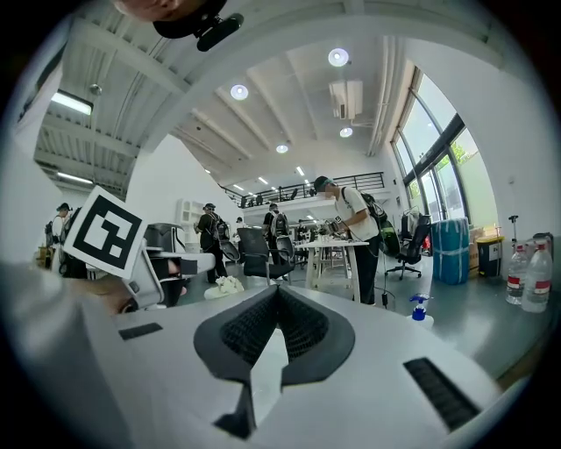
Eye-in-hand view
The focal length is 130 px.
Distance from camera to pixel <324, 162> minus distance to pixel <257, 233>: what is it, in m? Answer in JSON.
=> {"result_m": 3.72}
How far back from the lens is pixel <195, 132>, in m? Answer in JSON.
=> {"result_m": 4.53}
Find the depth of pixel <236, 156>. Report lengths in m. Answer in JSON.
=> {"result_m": 6.67}
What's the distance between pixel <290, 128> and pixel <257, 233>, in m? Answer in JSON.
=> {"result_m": 5.42}
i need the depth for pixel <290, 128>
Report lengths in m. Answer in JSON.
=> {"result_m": 5.12}
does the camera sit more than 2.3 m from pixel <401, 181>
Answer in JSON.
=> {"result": true}
